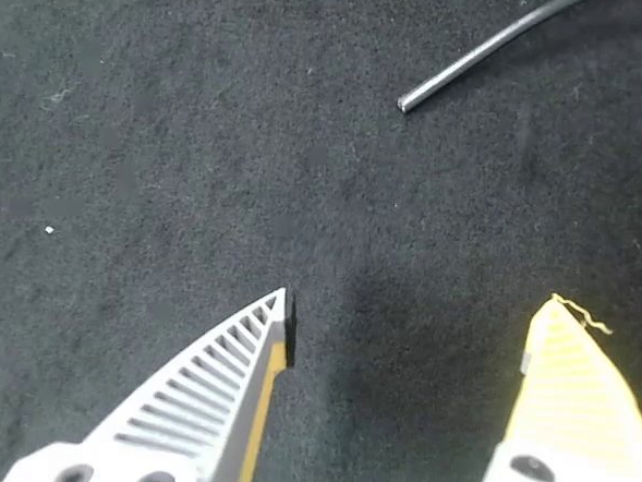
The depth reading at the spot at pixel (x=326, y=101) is 163 millimeters.
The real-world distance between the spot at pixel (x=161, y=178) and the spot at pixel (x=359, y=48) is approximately 79 millimeters.
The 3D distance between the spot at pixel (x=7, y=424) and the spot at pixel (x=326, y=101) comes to 146 millimeters.
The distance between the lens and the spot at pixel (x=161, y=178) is 167 millimeters.
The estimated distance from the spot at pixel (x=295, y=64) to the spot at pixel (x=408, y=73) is 38 millimeters.
